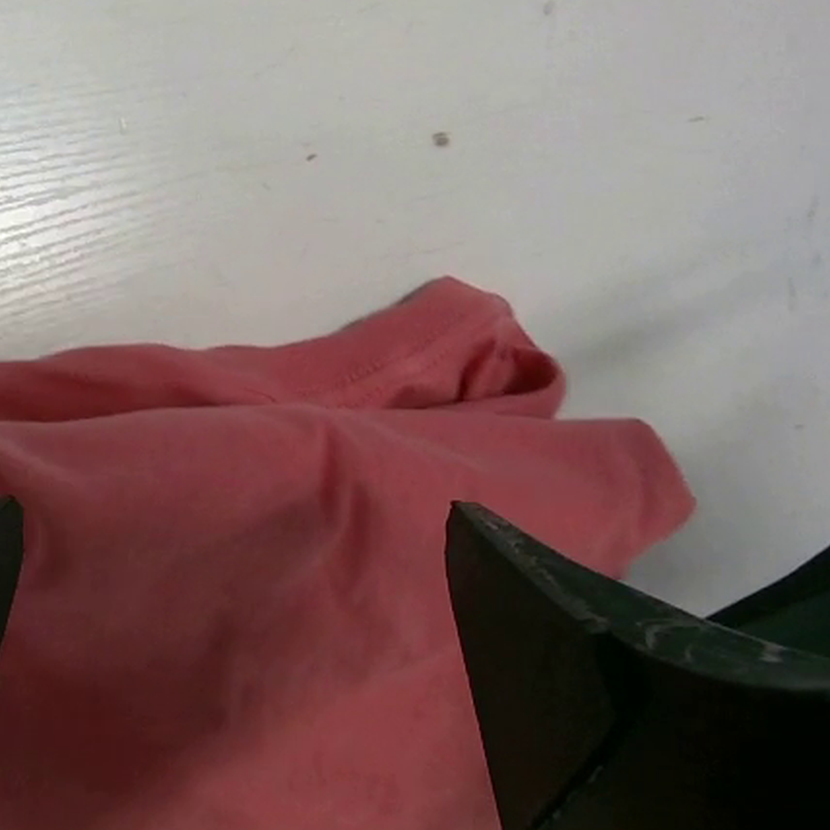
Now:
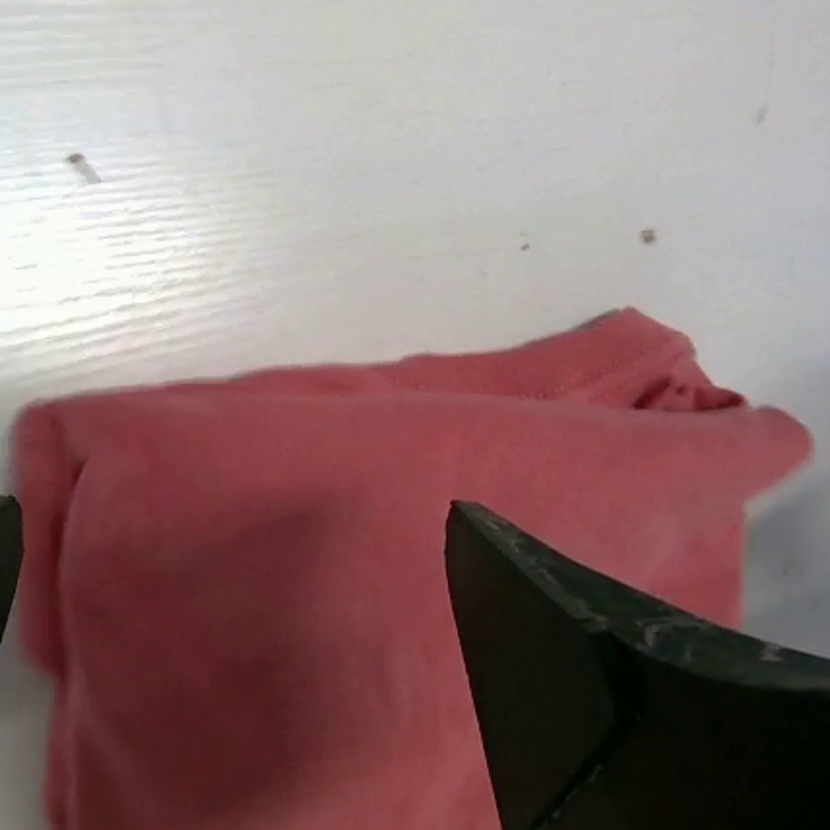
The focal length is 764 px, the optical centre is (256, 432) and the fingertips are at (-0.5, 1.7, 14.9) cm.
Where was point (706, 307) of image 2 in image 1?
[504, 216]
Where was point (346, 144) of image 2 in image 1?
[101, 55]
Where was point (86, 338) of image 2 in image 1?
out of view
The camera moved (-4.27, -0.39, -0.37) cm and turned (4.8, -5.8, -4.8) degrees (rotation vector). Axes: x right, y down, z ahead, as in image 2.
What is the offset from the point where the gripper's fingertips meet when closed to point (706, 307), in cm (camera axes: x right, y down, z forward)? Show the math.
In image 1: (504, 216)
Lens distortion: small
Without the rotation = (504, 216) rotated by (-4.8, 5.8, 4.8) degrees = (602, 302)
Disparity in x = 602 - 706 = -104 px
Pixels from centre = 602 - 256 = 346 px
Depth = (focal length × move right - pixels from centre × move ahead) / disparity = (764 × (-4.27) - 346 × (-0.37)) / (-104) = (-3262.28 - (-128.02)) / (-104) = -3134.26 / (-104) = 30.1 cm
Right of the camera ≈ 17.9 cm
Down from the camera ≈ -5.0 cm
Offset = (right, down, depth) - fingertips = (17.9, -5.0, 30.1) - (-0.5, 1.7, 14.9) = (18.4, -6.7, 15.2) cm
If I closed now, would that point be between the fingertips? no
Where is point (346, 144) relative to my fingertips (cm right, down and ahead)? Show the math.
In image 1: (101, 55)
Lens distortion: small
Without the rotation = (101, 55) rotated by (-4.8, 5.8, 4.8) degrees = (212, 128)
Disparity in x = 212 - 346 = -134 px
Pixels from centre = 212 - 256 = -44 px
Depth = (focal length × move right - pixels from centre × move ahead) / disparity = (764 × (-4.27) - (-44) × (-0.37)) / (-134) = (-3262.28 - 16.28) / (-134) = -3278.56 / (-134) = 24.5 cm
Right of the camera = (x - centre x) × depth / focal length = (346 - 256) × 24.5 / 764 = 2.9 cm
Down from the camera = (y - centre y) × depth / focal length = (144 - 432) × 24.5 / 764 = -9.2 cm
Offset = (right, down, depth) - fingertips = (2.9, -9.2, 24.5) - (-0.5, 1.7, 14.9) = (3.4, -10.9, 9.6) cm
If I closed now, would that point be between the fingertips? no
